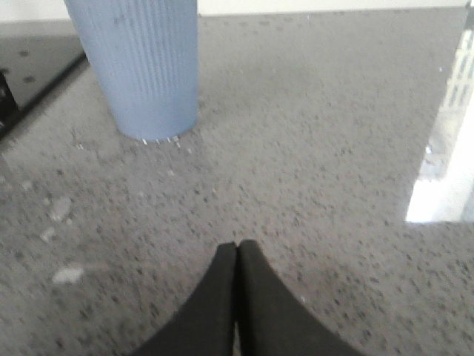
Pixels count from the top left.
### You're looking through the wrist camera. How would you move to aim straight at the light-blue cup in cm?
5.3 cm left; 6.6 cm up

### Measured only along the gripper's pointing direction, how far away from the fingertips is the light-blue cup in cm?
11.2 cm

